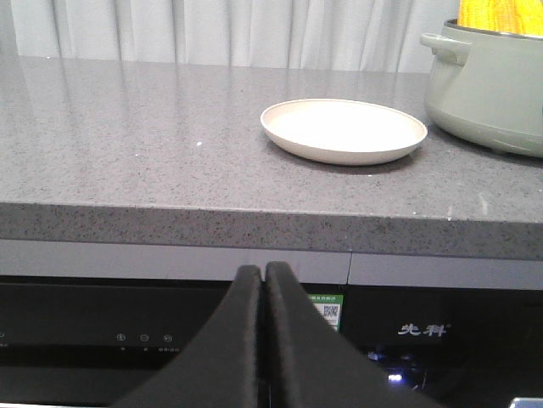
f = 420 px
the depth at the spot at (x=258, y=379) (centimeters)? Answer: Depth: 7.7 cm.
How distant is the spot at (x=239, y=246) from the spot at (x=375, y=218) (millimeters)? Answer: ~125 mm
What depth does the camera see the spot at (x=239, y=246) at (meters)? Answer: The camera is 0.393 m from the spot at (x=239, y=246).
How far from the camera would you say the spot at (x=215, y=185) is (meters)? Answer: Looks like 0.410 m.
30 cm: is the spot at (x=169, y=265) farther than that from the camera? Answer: Yes.
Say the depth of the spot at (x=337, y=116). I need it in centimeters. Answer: Around 58.5 cm.
